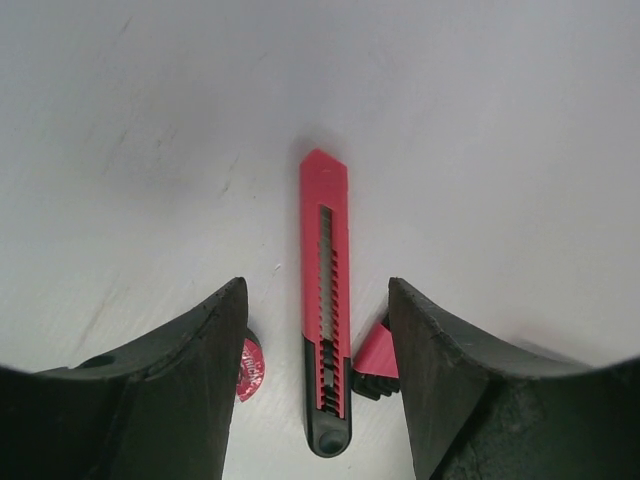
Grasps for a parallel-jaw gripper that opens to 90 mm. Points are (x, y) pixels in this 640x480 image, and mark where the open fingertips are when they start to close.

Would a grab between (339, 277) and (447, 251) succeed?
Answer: No

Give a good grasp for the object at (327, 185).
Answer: [[279, 313], [366, 305]]

